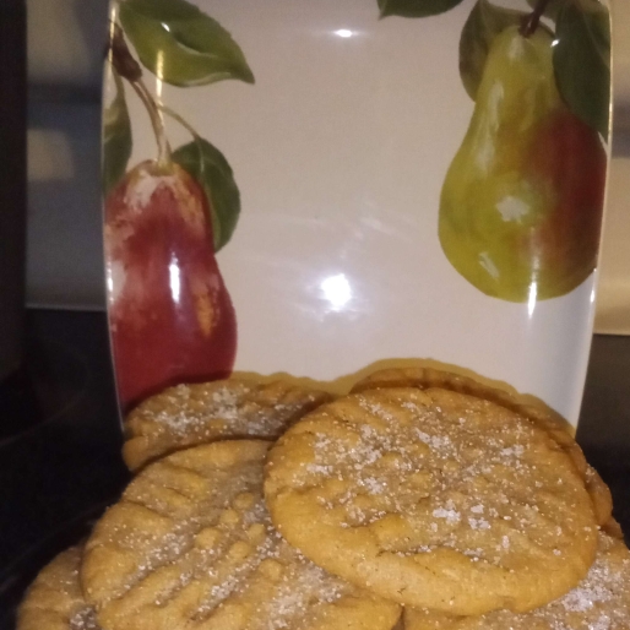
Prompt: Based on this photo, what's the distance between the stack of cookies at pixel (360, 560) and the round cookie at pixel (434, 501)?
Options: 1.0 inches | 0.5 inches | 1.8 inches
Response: 1.0 inches

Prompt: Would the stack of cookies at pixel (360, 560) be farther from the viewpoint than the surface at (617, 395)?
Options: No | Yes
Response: No

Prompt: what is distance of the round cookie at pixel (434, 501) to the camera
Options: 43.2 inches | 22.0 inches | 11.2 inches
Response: 11.2 inches

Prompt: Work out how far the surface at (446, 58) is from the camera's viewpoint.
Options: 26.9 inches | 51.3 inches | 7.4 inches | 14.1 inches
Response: 14.1 inches

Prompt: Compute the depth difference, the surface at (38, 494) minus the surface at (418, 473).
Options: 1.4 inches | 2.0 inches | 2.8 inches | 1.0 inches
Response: 2.0 inches

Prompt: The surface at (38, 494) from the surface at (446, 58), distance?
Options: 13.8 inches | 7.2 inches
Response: 7.2 inches

